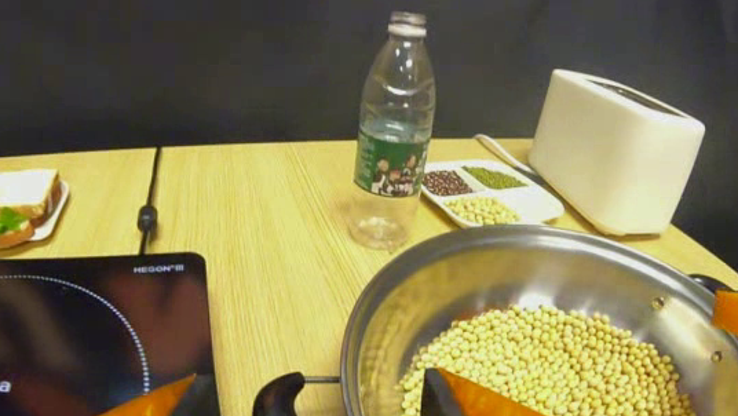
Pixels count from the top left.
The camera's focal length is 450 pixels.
pixel of the sandwich: <3, 207>
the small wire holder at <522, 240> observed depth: Not visible
pot (x, y): <569, 295>
lens-to-pixel <647, 164> distance: 41.2 centimetres
